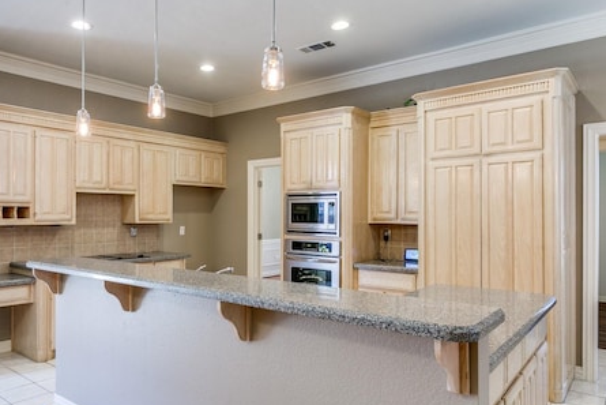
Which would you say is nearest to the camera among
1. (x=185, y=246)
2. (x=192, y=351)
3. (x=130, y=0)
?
(x=192, y=351)

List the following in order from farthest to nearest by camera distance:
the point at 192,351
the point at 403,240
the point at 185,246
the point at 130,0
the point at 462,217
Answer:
the point at 185,246
the point at 403,240
the point at 462,217
the point at 130,0
the point at 192,351

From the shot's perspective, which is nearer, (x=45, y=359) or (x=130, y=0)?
(x=130, y=0)

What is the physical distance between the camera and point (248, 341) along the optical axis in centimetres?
198

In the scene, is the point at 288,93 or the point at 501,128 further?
the point at 288,93

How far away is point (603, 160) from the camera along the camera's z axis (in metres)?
7.66

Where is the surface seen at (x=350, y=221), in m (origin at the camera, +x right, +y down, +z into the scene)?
(0.46, 0.19, 4.63)

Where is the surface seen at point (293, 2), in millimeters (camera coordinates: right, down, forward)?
(-83, -1484, 3491)

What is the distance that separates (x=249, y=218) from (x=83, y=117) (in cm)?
330

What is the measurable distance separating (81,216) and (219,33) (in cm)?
255

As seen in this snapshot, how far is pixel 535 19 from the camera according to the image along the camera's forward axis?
4.05 meters

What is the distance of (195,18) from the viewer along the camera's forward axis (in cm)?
371

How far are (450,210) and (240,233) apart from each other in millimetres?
3050

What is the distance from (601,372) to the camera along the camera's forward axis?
14.0ft

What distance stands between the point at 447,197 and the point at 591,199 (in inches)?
46.1

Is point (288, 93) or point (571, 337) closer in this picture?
point (571, 337)

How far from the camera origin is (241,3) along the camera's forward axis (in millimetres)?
3477

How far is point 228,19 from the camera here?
3759 millimetres

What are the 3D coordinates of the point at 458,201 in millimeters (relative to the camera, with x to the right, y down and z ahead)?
(1269, -4, 3979)

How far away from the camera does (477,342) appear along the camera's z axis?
1.45 meters

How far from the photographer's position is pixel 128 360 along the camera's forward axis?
8.29 feet

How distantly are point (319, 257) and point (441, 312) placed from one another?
131 inches

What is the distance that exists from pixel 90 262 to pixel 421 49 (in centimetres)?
360
